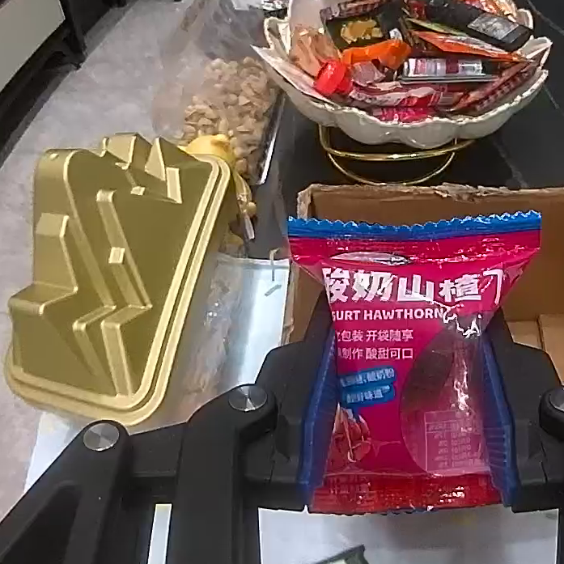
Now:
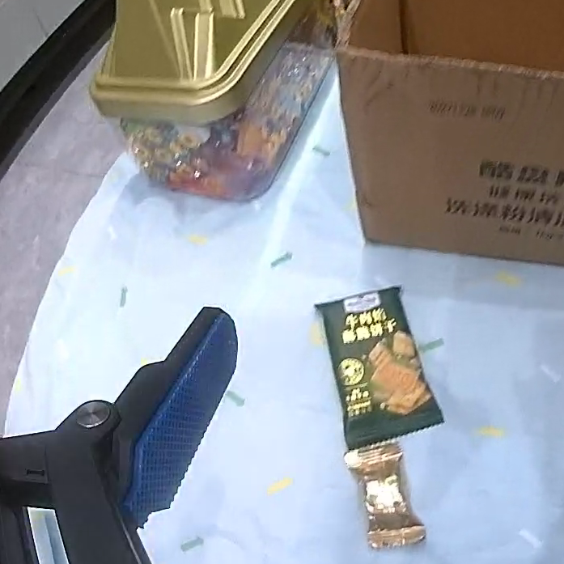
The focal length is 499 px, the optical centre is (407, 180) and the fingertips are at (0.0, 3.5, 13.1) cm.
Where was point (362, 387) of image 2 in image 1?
out of view
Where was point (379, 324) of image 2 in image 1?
out of view
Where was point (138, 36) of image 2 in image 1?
[44, 350]
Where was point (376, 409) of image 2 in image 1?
out of view
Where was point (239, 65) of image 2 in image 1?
[161, 373]
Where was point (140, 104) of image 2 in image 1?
[63, 409]
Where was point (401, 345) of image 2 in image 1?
out of view
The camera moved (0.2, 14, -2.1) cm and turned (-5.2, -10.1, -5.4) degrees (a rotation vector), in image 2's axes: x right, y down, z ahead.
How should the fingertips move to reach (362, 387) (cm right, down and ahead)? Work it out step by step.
Match in image 1: out of view, so can't triangulate
Depth ≈ 24.9 cm
Right of the camera ≈ -2.4 cm
Down from the camera ≈ 11.0 cm
Offset = (right, down, depth) - fingertips = (-2.4, 11.0, 24.9) - (0.0, 3.5, 13.1) = (-2.4, 7.5, 11.8) cm
Between the fingers? no
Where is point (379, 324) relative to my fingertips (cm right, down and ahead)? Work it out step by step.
Match in image 1: out of view, so can't triangulate
Depth ≈ 27.0 cm
Right of the camera ≈ -1.6 cm
Down from the camera ≈ 8.1 cm
Offset = (right, down, depth) - fingertips = (-1.6, 8.1, 27.0) - (0.0, 3.5, 13.1) = (-1.6, 4.6, 13.9) cm
Between the fingers? no
